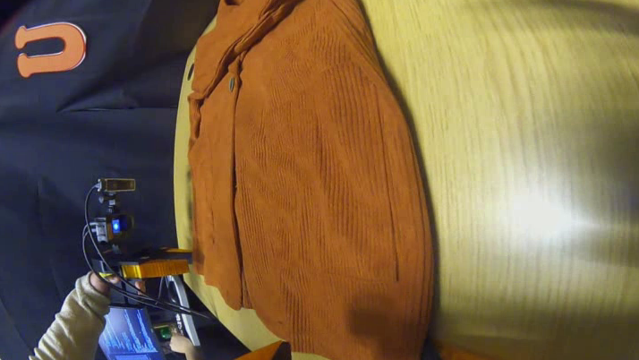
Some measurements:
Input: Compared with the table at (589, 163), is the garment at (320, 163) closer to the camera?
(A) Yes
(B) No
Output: B
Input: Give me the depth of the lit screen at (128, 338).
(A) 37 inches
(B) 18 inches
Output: A
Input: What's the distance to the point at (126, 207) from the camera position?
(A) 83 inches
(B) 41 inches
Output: B
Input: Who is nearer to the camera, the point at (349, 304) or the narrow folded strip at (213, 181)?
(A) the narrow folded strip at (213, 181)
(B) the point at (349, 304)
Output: B
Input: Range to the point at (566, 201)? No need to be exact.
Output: 3 inches.
